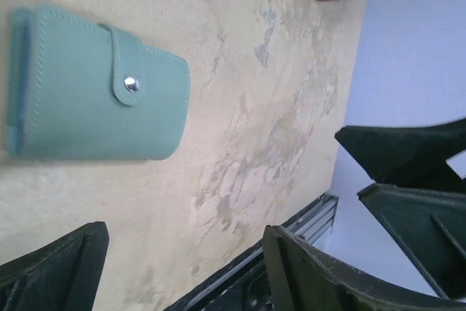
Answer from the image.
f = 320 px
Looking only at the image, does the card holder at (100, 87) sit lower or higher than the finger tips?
Higher

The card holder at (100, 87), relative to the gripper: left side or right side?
Left

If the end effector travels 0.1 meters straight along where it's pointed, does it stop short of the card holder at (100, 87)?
No

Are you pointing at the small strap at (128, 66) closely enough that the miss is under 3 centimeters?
No

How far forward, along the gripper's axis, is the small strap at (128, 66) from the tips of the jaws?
0.083 meters

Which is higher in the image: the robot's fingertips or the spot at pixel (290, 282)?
The robot's fingertips

